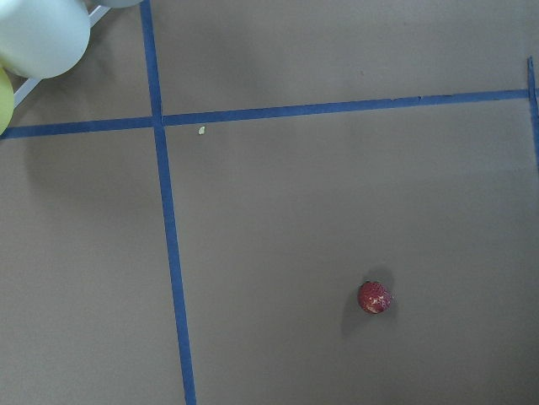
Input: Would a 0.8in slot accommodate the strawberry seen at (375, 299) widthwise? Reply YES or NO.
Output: NO
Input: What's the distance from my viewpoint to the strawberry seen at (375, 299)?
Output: That's 367mm.
